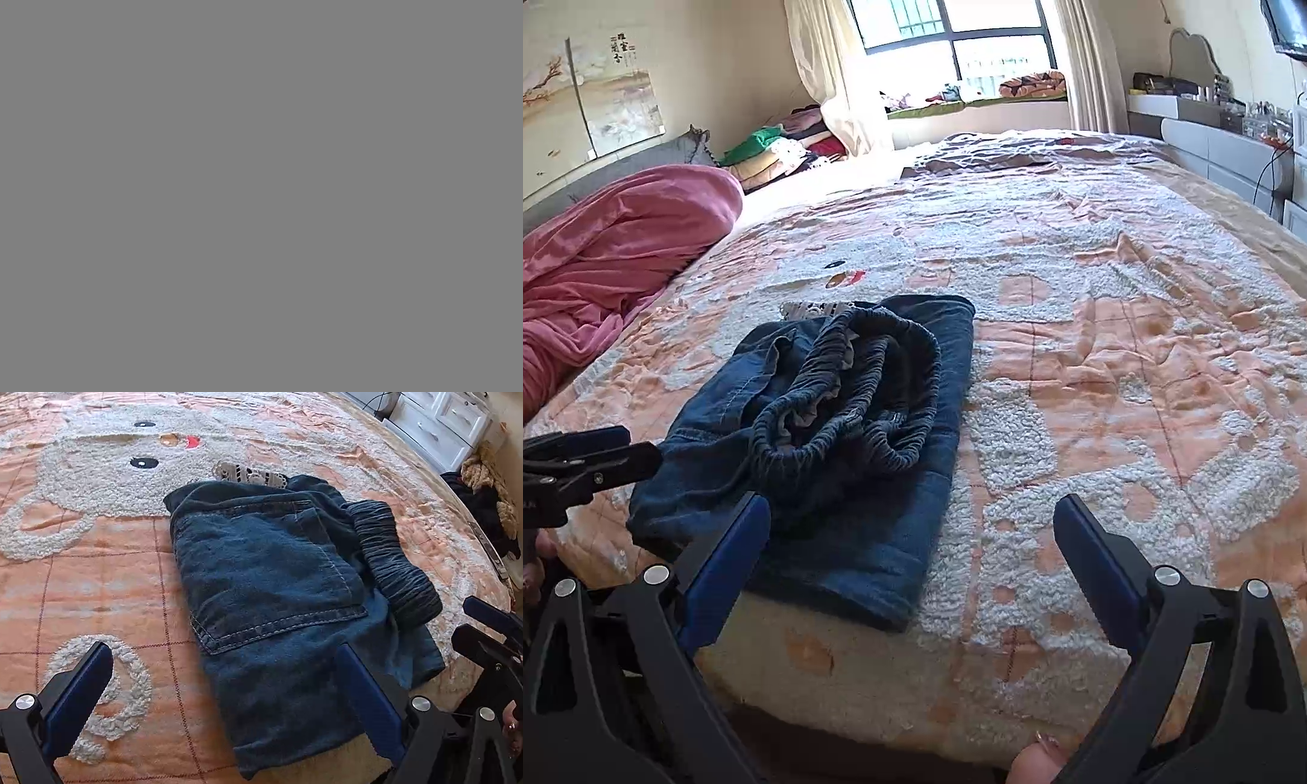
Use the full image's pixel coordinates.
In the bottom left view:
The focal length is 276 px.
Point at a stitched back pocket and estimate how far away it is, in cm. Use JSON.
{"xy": [267, 572], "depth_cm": 14.3}
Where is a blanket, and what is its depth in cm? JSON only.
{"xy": [44, 562], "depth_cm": 17.3}
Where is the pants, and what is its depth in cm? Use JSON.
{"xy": [281, 589], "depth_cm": 13.6}
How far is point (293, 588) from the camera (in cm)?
13.7
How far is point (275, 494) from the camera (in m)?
0.190
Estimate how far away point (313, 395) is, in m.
0.661
